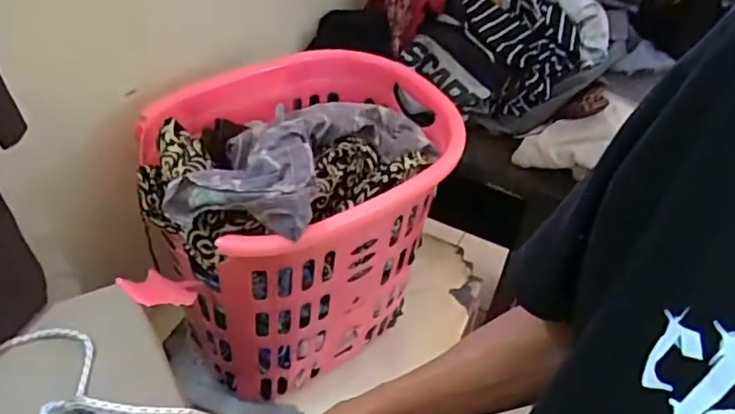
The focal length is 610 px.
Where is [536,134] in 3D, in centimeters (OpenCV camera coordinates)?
(31.6, -13.6, 114.7)

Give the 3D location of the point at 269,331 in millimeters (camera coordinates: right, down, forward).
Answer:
(-139, 176, 865)

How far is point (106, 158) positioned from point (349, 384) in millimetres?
550

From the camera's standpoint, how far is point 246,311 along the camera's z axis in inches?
32.37

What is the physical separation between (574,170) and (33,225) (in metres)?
0.90

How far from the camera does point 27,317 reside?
0.66m

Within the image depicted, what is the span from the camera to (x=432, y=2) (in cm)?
117.3

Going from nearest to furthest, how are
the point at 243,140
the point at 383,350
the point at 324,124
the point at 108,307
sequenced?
the point at 108,307
the point at 324,124
the point at 243,140
the point at 383,350

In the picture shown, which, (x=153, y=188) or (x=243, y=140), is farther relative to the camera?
(x=243, y=140)

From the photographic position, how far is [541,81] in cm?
111.8

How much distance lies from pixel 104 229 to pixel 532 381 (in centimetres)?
75.1

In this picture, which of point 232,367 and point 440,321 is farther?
point 440,321

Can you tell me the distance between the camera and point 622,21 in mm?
1124

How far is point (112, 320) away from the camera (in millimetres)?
705

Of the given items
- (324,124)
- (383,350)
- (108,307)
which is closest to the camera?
(108,307)

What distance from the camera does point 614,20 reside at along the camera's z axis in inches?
44.13

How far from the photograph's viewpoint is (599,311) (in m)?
0.33

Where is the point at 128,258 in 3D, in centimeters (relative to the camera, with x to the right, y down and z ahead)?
(-39.7, 8.5, 101.9)

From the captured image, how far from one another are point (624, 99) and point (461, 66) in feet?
0.99

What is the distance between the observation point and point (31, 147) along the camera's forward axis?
83.2 centimetres

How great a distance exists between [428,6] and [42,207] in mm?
757

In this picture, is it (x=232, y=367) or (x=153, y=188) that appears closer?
(x=153, y=188)

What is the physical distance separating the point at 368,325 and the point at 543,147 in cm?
45.6
